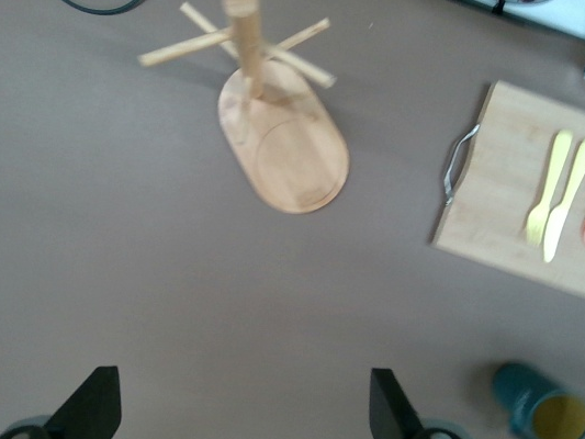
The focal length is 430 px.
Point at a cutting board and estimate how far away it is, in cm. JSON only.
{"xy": [501, 182], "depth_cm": 58.9}
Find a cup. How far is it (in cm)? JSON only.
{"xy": [551, 416], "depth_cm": 57.9}
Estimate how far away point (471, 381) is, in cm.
63.6
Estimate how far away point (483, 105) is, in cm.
58.3
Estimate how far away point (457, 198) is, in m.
0.590
